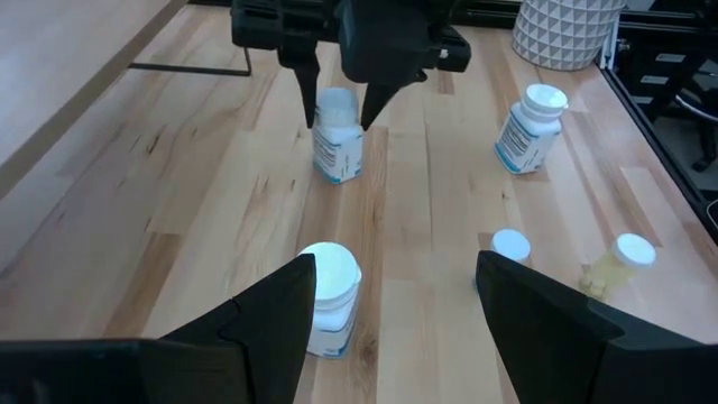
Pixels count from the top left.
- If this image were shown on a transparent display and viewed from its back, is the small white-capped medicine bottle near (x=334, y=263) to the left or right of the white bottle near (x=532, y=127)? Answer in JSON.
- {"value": "right"}
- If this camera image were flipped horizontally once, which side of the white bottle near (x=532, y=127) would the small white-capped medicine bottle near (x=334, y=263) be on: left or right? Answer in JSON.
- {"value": "right"}
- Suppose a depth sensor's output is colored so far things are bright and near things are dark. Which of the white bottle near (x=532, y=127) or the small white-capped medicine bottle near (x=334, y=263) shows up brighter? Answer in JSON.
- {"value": "the white bottle"}
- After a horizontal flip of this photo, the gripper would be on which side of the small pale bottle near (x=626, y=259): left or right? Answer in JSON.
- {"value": "right"}
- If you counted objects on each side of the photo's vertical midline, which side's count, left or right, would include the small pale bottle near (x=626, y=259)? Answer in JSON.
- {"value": "right"}
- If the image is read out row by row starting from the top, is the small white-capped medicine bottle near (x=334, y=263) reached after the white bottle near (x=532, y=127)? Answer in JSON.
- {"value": "yes"}
